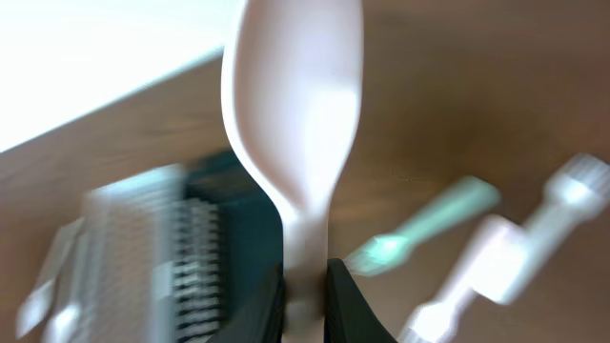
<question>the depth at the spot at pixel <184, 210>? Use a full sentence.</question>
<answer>Seen from the camera, the spot at pixel <184, 210> lies at a depth of 34.6 cm.</answer>
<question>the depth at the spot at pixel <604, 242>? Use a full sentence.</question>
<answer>Seen from the camera, the spot at pixel <604, 242> lies at a depth of 26.9 cm.</answer>
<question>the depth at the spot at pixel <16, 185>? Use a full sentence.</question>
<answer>Seen from the camera, the spot at pixel <16, 185> lies at a depth of 63.3 cm.</answer>
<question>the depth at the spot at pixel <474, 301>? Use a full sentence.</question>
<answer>Seen from the camera, the spot at pixel <474, 301> lies at a depth of 28.8 cm.</answer>
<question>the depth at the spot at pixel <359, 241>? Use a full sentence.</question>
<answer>Seen from the camera, the spot at pixel <359, 241> lies at a depth of 34.5 cm.</answer>
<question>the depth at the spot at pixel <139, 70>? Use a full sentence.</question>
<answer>Seen from the camera, the spot at pixel <139, 70> lies at a depth of 54.6 cm.</answer>
